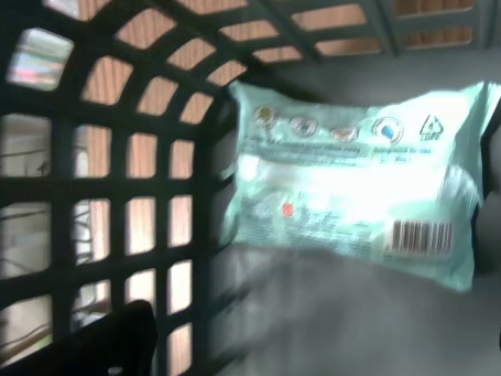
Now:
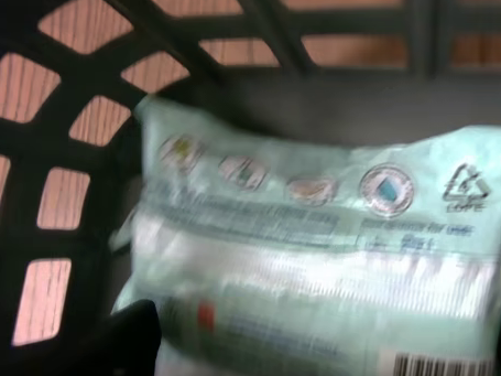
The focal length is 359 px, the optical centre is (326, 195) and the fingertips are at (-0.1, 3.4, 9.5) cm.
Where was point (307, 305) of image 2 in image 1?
[344, 199]
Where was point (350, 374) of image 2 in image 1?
[370, 234]
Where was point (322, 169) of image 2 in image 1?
[349, 121]
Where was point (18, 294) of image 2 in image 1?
[169, 216]
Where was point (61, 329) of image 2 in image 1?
[192, 236]
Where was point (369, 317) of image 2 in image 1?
[378, 202]
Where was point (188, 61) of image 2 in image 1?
[244, 63]
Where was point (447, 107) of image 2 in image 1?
[411, 73]
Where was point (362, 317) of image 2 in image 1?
[375, 202]
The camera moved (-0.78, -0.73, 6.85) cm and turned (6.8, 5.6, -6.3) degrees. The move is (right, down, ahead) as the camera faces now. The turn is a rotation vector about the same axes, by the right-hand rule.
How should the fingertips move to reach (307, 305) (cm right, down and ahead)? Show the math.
Match in image 1: (344, 199)
Lens distortion: small
Corrected for the turn = (344, 199) rotated by (-6.8, -5.6, 6.3) degrees = (306, 242)
Disparity in y = 242 - 305 = -63 px
Pixels from centre = 242 - 195 = 47 px
Depth = (focal length * move down - pixels from centre * move ahead) / disparity = (359 * (-0.73) - 47 * 6.85) / (-63) = (-262.07 - 321.95) / (-63) = -584.02 / (-63) = 9.3 cm
Right of the camera = (x - centre x) * depth / focal length = (307 - 326) * 9.3 / 359 = -0.5 cm
Down from the camera = (y - centre y) * depth / focal length = (305 - 195) * 9.3 / 359 = 2.8 cm
From the fingertips = (right, down, depth) - fingertips = (-0.5, 2.8, 9.3) - (-0.1, 3.4, 9.5) = (-0.4, -0.6, -0.2) cm
Between the fingers? yes
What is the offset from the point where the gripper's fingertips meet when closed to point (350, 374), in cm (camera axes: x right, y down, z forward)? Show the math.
Match in image 1: (370, 234)
Lens distortion: small
Corrected for the turn = (370, 234) rotated by (-6.8, -5.6, 6.3) degrees = (328, 280)
Disparity in y = 280 - 374 = -94 px
Pixels from centre = 280 - 195 = 85 px
Depth = (focal length * move down - pixels from centre * move ahead) / disparity = (359 * (-0.73) - 85 * 6.85) / (-94) = (-262.07 - 582.25) / (-94) = -844.32 / (-94) = 9.0 cm
Right of the camera = (x - centre x) * depth / focal length = (350 - 326) * 9.0 / 359 = 0.6 cm
Down from the camera = (y - centre y) * depth / focal length = (374 - 195) * 9.0 / 359 = 4.5 cm
From the fingertips = (right, down, depth) - fingertips = (0.6, 4.5, 9.0) - (-0.1, 3.4, 9.5) = (0.7, 1.1, -0.5) cm
Between the fingers? yes
